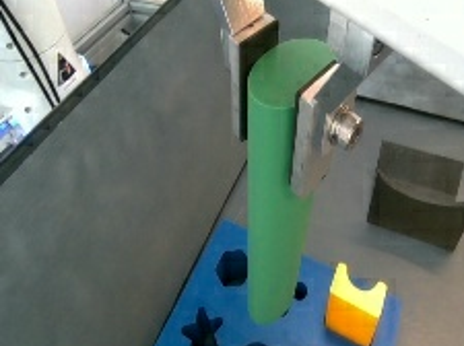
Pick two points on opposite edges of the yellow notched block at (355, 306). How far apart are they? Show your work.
True size ≈ 4.9 cm
Edges: (328, 296), (380, 315)
Apparent size = sqrt((380 - 328)^2 + (315 - 296)^2) = 55 px
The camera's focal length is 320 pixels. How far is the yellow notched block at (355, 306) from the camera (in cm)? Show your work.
Depth = focal length * true size / apparent size = 320 * 4.9 / 55 = 28.5 cm
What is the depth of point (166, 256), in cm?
42.3
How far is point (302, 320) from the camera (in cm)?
35.1
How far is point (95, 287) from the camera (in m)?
0.360
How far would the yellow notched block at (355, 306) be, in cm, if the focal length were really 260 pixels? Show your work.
Depth = focal length * true size / apparent size = 260 * 4.9 / 55 = 23.2 cm
